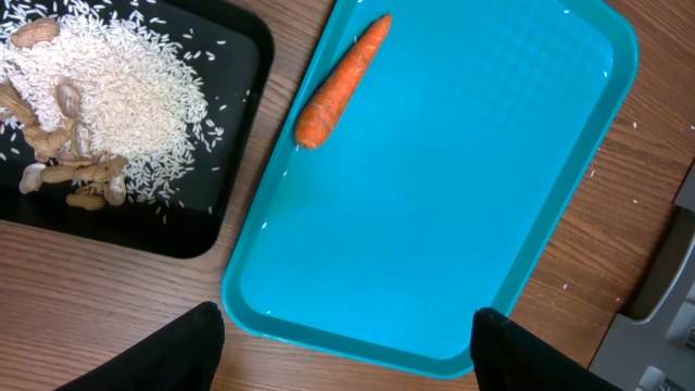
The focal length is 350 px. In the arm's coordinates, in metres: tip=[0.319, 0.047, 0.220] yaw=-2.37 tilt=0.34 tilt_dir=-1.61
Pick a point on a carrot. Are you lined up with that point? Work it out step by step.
Carrot: at (321, 113)
Where the gripper would land: (283, 179)
Error right in the image ≈ 0.030 m
Error up in the image ≈ 0.056 m
Image right, in the arm's axes = (cos(yaw), sin(yaw)) = (cos(-2.37), sin(-2.37)) = (-0.717, -0.697)
Image up, in the arm's axes = (-sin(yaw), cos(yaw)) = (0.697, -0.717)
Move = error right × image right + error up × image up = 0.030 × (-0.717, -0.697) + 0.056 × (0.697, -0.717) = (0.018, -0.061) m
Target = tip + move = (0.319, 0.047) + (0.018, -0.061) = (0.337, -0.014) m
Length of the move = √(0.018² + (-0.061)²) = 0.064 m
Lined up (within 0.02 m)? 0.064 ≥ 0.02, so no
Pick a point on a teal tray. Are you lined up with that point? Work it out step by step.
Teal tray: at (404, 217)
Where the gripper would land: (283, 179)
Error right in the image ≈ 0.116 m
Error up in the image ≈ -0.043 m
Image right, in the arm's axes = (cos(yaw), sin(yaw)) = (cos(-2.37), sin(-2.37)) = (-0.717, -0.697)
Image up, in the arm's axes = (-sin(yaw), cos(yaw)) = (0.697, -0.717)
Move = error right × image right + error up × image up = 0.116 × (-0.717, -0.697) + (-0.043) × (0.697, -0.717) = (-0.113, -0.050) m
Target = tip + move = (0.319, 0.047) + (-0.113, -0.050) = (0.206, -0.003) m
Length of the move = √((-0.113)² + (-0.050)²) = 0.124 m
Lined up (within 0.02 m)? 0.124 ≥ 0.02, so no
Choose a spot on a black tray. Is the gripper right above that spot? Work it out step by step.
Black tray: at (126, 226)
Where the gripper would land: (283, 179)
Error right in the image ≈ -0.125 m
Error up in the image ≈ -0.033 m
Image right, in the arm's axes = (cos(yaw), sin(yaw)) = (cos(-2.37), sin(-2.37)) = (-0.717, -0.697)
Image up, in the arm's axes = (-sin(yaw), cos(yaw)) = (0.697, -0.717)
Move = error right × image right + error up × image up = -0.125 × (-0.717, -0.697) + (-0.033) × (0.697, -0.717) = (0.067, 0.111) m
Target = tip + move = (0.319, 0.047) + (0.067, 0.111) = (0.386, 0.158) m
Length of the move = √(0.067² + 0.111²) = 0.130 m
Lined up (within 0.02 m)? 0.130 ≥ 0.02, so no
